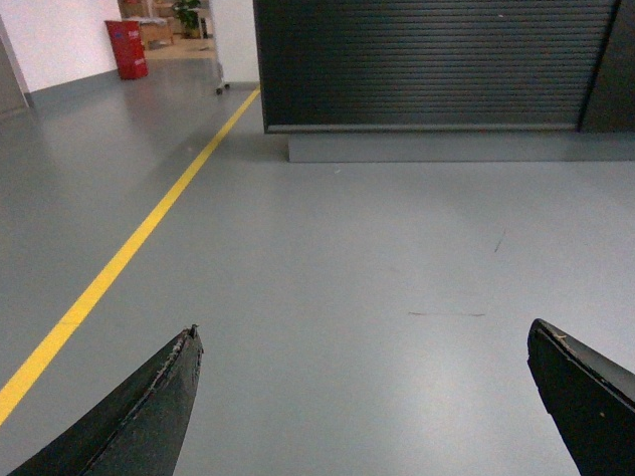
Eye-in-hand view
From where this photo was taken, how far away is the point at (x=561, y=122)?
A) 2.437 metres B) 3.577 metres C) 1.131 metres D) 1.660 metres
D)
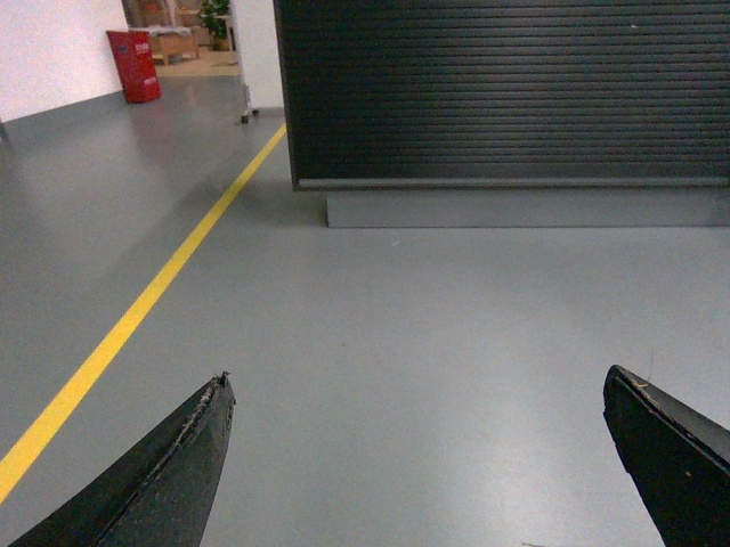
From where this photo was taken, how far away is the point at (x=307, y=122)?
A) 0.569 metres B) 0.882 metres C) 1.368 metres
C)
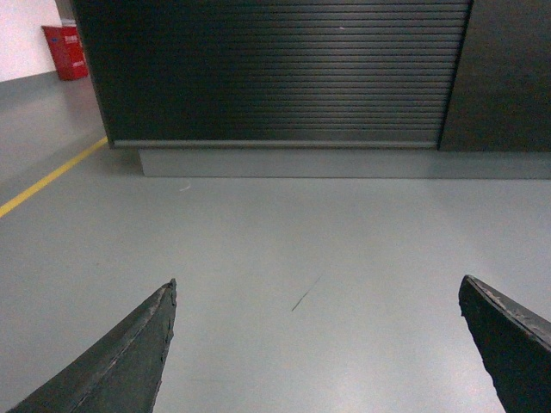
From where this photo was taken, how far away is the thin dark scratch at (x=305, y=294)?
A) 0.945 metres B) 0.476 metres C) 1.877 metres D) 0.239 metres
A)
